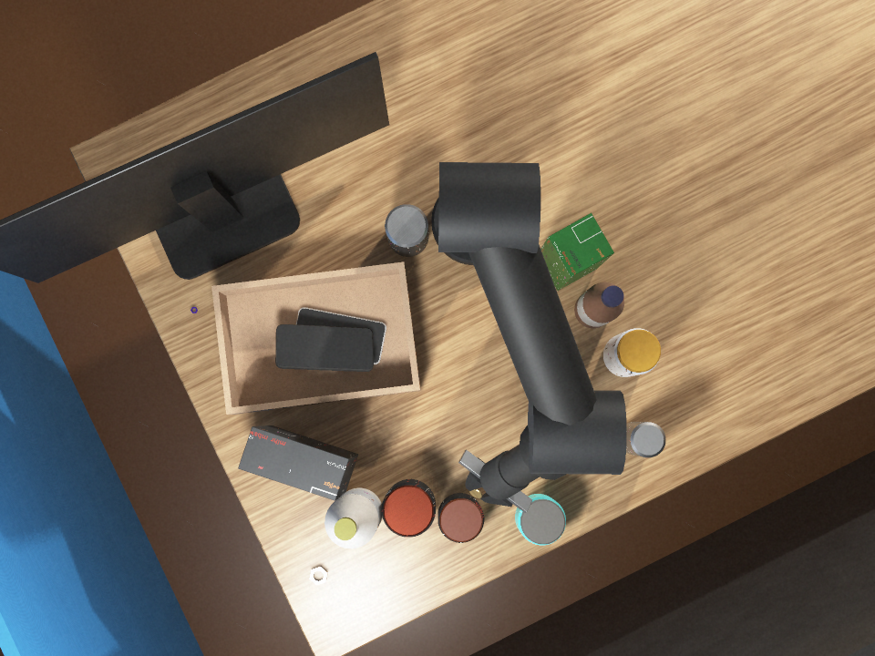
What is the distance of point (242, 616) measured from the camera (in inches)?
102.61

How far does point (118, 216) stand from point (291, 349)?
34.3 centimetres

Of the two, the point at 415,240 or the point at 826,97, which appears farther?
the point at 826,97

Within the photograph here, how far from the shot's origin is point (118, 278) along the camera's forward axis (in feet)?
8.71

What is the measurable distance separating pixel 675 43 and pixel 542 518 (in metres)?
0.80

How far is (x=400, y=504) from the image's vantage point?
6.038 ft

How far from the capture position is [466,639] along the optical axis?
260.3cm

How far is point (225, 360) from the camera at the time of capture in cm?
191.0

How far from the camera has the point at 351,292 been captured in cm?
198.9

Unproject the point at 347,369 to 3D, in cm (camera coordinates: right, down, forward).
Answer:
(-14.0, 6.5, 193.5)

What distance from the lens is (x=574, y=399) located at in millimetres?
1491

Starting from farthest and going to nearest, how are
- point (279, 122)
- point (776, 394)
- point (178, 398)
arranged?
point (178, 398) → point (776, 394) → point (279, 122)

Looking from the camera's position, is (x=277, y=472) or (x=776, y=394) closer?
(x=277, y=472)

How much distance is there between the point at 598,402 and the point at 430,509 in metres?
0.42

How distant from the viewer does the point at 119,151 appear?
2.01m

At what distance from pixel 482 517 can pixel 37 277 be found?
767mm

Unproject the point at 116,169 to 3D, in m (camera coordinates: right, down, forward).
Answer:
(-0.404, -0.199, 1.559)
